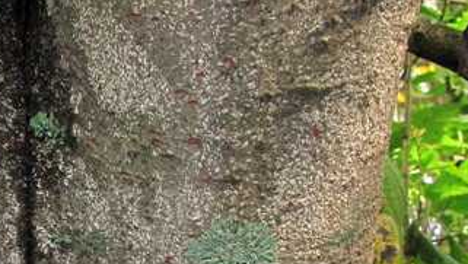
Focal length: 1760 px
What's the camera's distance to the grey lichen crust seen at (232, 248)? A rough figure will do. Reply in plain English.
=> It's roughly 53 cm from the lens.
